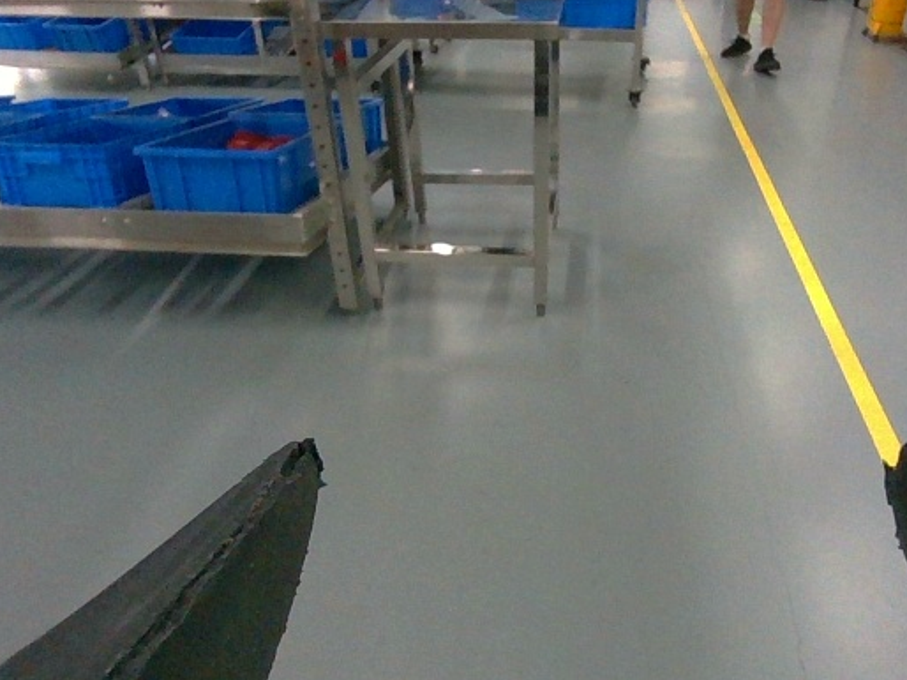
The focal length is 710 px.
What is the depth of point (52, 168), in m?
1.75
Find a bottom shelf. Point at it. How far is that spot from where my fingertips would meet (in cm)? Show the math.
Where the fingertips would meet: pixel (595, 462), depth ~ 10.1 cm
Bottom shelf: pixel (136, 228), depth ~ 173.5 cm
Ahead = object depth - fingertip depth = 173.5 - 10.1 = 163.4 cm
Right of the fingertips ~ -97.7 cm
Down from the fingertips ~ -20.1 cm
Total distance = sqrt(ahead**2 + right**2 + down**2) = sqrt(163.4**2 + (-97.7)**2 + (-20.1)**2) = 191.4 cm
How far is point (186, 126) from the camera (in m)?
2.05
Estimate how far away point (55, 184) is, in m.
1.76
